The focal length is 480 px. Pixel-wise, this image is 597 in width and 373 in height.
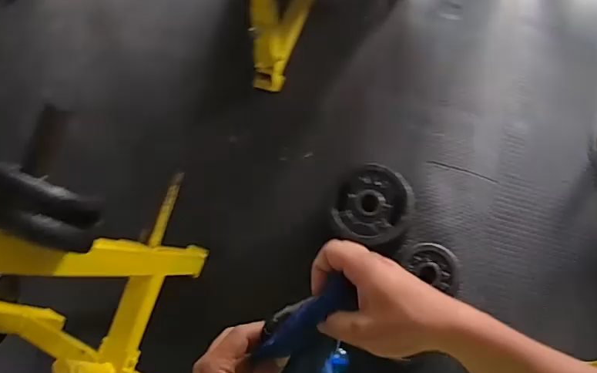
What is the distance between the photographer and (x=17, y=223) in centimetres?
55.1

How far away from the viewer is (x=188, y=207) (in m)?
1.616

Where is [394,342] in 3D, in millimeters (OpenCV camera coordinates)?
(67, 113, 325)

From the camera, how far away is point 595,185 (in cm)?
145.4

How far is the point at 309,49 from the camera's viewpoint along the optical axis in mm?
1677

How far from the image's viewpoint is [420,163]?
147.9cm

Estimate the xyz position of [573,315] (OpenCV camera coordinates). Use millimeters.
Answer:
(912, 460, 1370)

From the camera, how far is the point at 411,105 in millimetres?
1599

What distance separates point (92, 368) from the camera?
0.923 metres

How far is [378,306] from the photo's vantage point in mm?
330

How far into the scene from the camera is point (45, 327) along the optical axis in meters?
0.998
